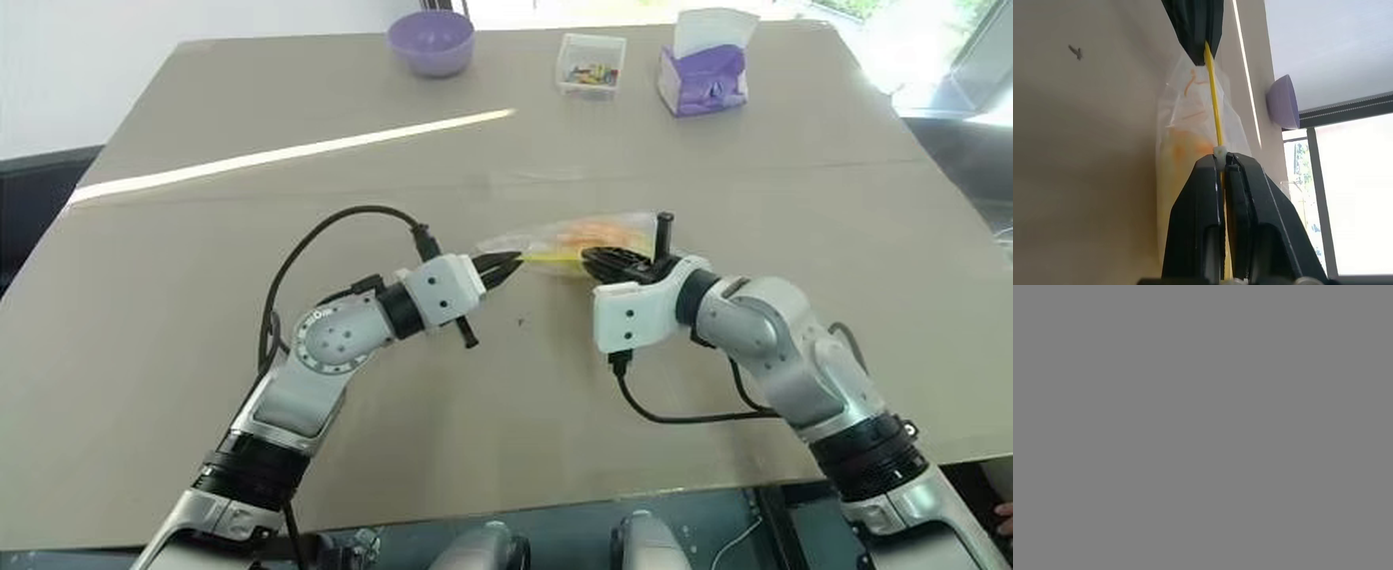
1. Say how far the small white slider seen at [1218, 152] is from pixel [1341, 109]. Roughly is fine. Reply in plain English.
~0.92 metres
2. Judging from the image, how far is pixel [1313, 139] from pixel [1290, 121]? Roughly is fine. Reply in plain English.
~0.40 metres
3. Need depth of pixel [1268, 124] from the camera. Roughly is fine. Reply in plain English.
Looks like 0.55 metres.
